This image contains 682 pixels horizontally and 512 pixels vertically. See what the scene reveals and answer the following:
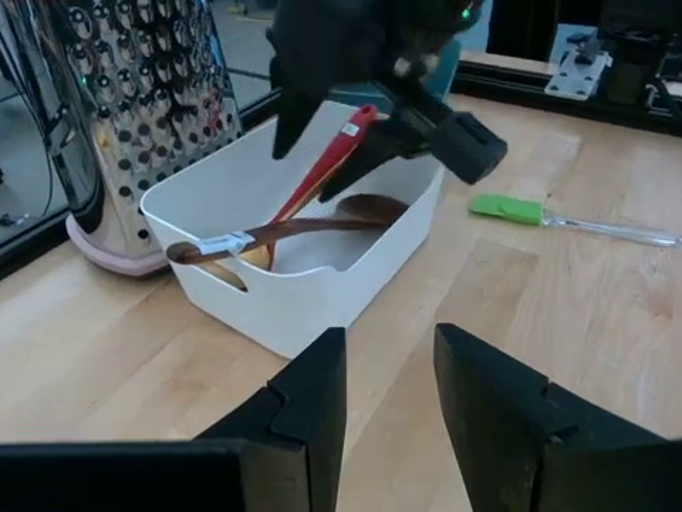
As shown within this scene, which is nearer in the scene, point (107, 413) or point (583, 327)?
point (107, 413)

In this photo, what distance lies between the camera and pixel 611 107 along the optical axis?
53.2 centimetres

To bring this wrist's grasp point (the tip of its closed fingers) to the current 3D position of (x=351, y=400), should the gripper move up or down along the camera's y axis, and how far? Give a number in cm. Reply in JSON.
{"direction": "down", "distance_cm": 6.3}

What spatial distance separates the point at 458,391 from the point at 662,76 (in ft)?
2.12

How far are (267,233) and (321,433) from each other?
0.711ft

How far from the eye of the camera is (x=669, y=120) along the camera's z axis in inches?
19.80

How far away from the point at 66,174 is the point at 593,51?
0.62 m

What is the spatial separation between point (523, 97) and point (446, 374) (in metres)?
0.57

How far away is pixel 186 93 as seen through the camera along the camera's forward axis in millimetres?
303

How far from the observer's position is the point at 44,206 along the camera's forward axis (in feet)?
6.27

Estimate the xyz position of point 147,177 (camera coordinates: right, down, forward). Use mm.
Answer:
(-129, -52, 306)

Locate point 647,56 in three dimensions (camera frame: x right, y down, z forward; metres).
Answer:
(0.341, -0.222, 0.508)

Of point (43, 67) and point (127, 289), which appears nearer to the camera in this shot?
point (43, 67)

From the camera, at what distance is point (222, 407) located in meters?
0.26

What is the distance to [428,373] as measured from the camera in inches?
10.96

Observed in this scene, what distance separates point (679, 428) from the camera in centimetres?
24.6

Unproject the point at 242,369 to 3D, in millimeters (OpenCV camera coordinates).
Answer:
(-61, 70, 285)

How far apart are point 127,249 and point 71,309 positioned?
0.196ft

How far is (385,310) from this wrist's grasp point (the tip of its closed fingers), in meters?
0.21

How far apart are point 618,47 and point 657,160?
0.15 metres

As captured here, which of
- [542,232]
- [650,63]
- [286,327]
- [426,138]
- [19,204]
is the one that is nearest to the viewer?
[426,138]

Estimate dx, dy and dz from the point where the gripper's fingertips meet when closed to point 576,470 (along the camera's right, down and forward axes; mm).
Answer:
(16, 4, -58)

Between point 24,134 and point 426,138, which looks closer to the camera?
point 426,138

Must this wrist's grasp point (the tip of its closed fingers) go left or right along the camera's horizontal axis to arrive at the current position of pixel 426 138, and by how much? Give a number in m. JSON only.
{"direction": "right", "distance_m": 0.035}

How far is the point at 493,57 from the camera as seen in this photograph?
27.79 inches

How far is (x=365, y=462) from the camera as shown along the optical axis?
23.7 cm

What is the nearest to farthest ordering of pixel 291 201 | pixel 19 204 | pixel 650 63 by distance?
pixel 291 201, pixel 650 63, pixel 19 204
